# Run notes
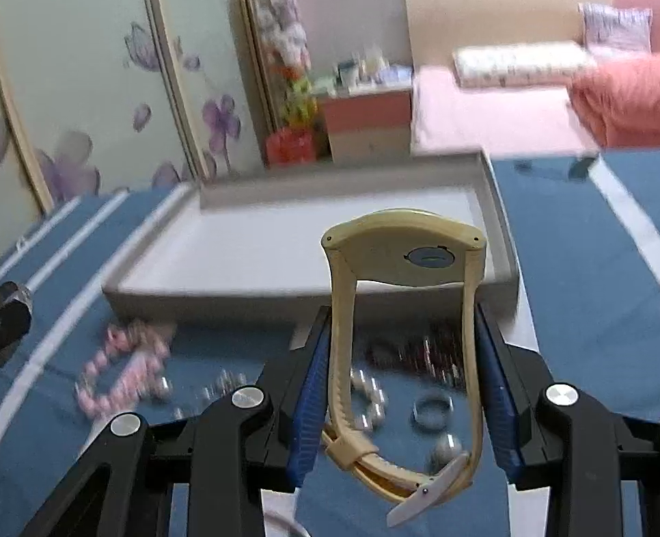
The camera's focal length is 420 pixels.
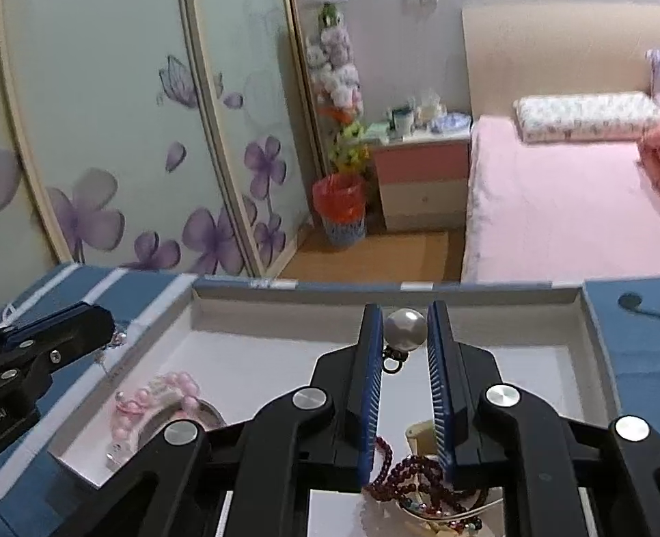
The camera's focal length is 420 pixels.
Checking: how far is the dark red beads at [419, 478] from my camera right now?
Looks like 17.9 cm.
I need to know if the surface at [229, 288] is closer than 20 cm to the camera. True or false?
false
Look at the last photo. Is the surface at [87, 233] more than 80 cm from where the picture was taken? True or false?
true
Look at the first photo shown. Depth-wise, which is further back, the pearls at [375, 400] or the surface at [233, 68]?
The surface at [233, 68] is further away.
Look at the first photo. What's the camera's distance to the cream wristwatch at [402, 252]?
Roughly 11.9 cm from the viewpoint.
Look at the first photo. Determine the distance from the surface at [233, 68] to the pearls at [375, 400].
The distance is about 211.6 cm.
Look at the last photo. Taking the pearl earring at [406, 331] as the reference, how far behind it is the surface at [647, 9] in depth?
Something like 115.7 cm.
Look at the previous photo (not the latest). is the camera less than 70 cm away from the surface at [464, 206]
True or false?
true
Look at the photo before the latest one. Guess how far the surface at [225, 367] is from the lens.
It's roughly 28.2 cm from the lens.
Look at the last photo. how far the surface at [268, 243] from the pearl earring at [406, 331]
Best guess: 180.1 cm.
